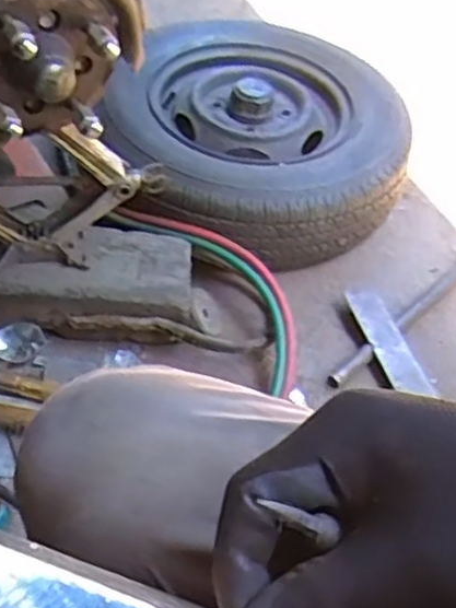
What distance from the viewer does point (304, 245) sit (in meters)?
1.122

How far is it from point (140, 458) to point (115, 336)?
0.673m

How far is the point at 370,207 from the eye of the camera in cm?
114.7

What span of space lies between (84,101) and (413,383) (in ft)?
1.948

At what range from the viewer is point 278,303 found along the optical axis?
103.2 cm

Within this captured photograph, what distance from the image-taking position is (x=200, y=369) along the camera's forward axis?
1055mm

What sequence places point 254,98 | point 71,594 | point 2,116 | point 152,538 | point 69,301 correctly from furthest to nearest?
point 254,98 > point 69,301 > point 2,116 > point 152,538 > point 71,594

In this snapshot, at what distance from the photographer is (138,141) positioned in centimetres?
109.8

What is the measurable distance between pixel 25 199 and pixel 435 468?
1.042m

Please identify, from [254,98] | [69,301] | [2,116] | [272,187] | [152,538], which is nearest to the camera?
[152,538]

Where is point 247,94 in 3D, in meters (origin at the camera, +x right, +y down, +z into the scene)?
(0.031, -0.334, 1.193)

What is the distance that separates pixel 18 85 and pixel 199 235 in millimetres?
424

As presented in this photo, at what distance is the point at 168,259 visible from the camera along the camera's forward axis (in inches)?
40.02

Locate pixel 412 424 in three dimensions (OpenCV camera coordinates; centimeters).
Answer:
(6.4, 4.2, 25.6)

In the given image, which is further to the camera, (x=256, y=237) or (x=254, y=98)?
(x=254, y=98)

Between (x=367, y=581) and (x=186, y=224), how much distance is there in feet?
2.800

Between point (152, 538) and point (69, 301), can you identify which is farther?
point (69, 301)

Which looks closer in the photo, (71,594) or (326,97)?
(71,594)

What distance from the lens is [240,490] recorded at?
0.865 ft

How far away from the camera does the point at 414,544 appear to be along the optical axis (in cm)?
24.5

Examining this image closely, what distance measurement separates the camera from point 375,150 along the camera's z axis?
117.7 cm

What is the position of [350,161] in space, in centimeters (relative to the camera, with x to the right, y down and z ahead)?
(18.6, -21.7, 113.5)

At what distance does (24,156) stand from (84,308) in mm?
361
